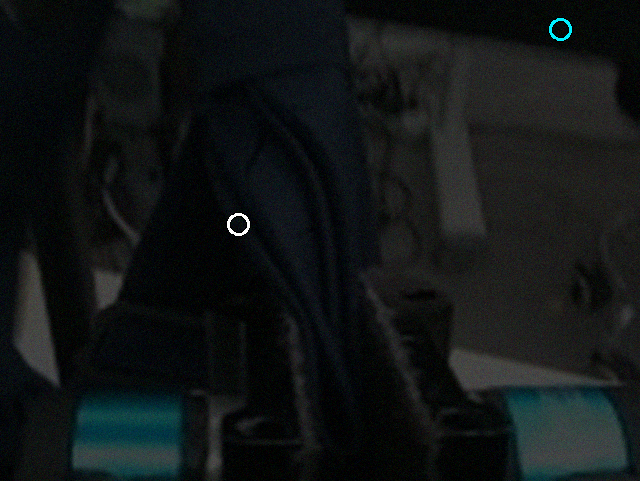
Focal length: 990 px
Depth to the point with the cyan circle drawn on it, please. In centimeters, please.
I'd say 13.5 cm.
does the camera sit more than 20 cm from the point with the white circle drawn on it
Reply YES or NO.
NO
